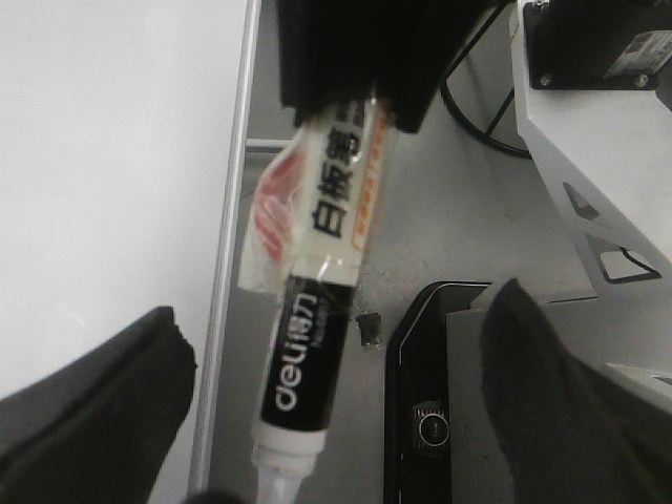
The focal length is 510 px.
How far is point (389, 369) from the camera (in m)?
1.021
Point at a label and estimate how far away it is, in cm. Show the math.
Location: (305, 366)
Edge pixels: (292, 430), (320, 282)
Span in pixels = √((320 - 292)² + (430 - 282)²) = 151 px
True span ≈ 2.8 cm
Depth = focal length · true span / span in pixels = 510 · 2.8 / 151 = 9.5 cm
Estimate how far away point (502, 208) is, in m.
1.217
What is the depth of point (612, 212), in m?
0.401
